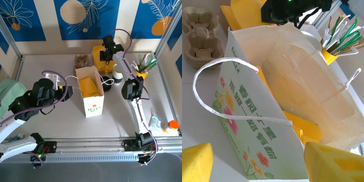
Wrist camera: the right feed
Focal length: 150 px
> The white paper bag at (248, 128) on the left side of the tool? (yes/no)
Yes
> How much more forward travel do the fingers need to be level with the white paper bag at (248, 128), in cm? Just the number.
13.4
